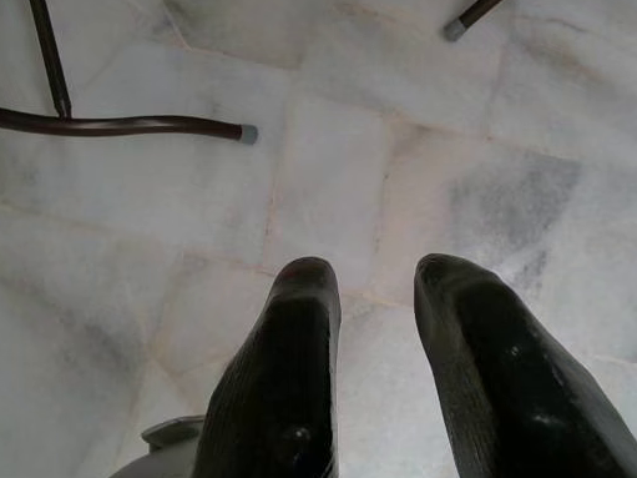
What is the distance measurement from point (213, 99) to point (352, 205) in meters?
0.262

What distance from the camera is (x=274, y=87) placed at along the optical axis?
74.8 centimetres

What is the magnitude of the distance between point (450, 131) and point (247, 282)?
1.176ft

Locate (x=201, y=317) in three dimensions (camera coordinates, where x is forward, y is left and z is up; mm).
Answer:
(678, 157, -106)

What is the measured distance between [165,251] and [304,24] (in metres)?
0.405

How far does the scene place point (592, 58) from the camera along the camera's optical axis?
747 mm

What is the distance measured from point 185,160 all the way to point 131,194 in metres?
0.089

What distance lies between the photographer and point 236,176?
718 mm

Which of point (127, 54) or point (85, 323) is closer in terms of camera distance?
point (85, 323)

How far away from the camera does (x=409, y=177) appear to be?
70.8cm

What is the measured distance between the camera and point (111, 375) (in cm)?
66.4

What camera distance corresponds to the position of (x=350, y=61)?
0.753 metres

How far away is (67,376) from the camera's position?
0.666 meters

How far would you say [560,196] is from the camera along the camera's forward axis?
696 millimetres

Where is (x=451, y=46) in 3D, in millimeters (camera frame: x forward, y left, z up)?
(751, -201, 288)

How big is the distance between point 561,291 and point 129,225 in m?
0.599

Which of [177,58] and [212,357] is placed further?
[177,58]

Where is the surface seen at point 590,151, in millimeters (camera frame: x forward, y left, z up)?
(710, -388, 124)

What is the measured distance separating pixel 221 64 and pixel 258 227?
0.869ft

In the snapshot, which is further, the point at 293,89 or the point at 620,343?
the point at 293,89

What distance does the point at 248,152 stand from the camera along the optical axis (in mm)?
725
